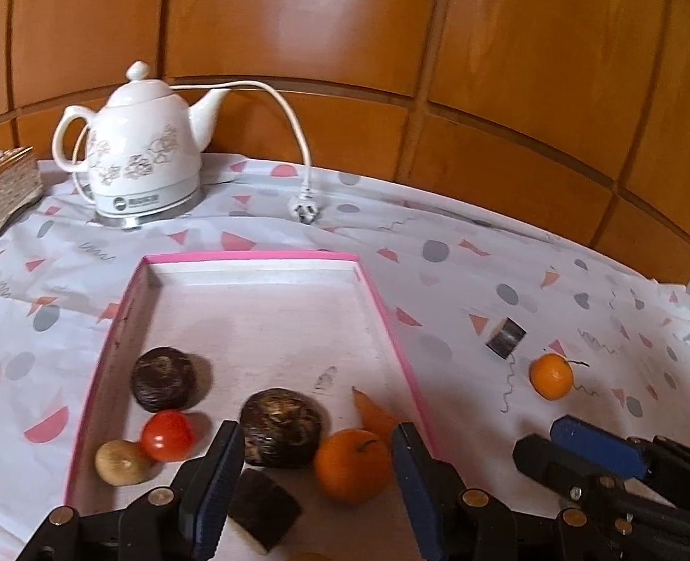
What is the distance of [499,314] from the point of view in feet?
1.15

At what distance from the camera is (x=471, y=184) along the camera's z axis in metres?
0.52

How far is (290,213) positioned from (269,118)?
17.5cm

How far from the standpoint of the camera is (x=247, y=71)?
431 millimetres

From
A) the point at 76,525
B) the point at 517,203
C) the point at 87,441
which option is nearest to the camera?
the point at 76,525

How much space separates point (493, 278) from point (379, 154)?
0.24 m

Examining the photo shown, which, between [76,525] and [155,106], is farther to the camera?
[155,106]

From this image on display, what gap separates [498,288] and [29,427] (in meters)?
0.46

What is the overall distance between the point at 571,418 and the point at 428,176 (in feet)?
1.43

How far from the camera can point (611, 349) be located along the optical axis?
13.83 inches

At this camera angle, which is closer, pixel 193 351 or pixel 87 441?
pixel 87 441

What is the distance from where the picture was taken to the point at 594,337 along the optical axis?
0.36 m

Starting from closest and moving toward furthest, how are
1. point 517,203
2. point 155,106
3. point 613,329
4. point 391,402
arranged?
point 391,402, point 155,106, point 613,329, point 517,203

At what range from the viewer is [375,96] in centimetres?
45.6

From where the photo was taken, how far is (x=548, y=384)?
9.89 inches

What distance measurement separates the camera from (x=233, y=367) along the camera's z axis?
0.721ft

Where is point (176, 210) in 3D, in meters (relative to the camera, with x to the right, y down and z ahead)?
(-0.204, -0.092, 0.392)

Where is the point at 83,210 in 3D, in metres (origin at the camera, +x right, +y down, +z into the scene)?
(-0.355, -0.113, 0.382)

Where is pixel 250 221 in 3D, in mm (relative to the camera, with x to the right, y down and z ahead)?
(-96, -62, 351)

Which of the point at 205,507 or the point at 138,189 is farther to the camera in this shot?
the point at 138,189

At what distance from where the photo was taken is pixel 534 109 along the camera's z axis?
1.415 feet

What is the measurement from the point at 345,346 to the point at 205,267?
13.5cm

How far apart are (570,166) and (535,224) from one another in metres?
0.12
